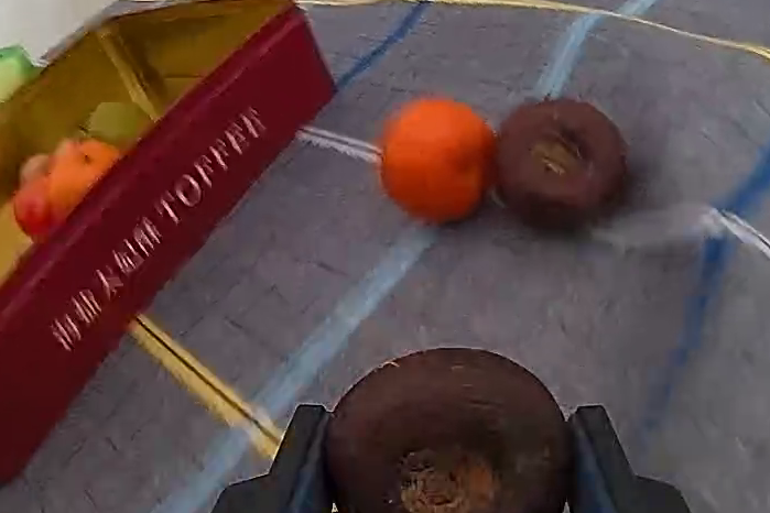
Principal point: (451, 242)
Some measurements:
### Estimate the offset from the camera to the rough dimple in mm, expressed along x right, y down, z forward.
(0, 36, 102)

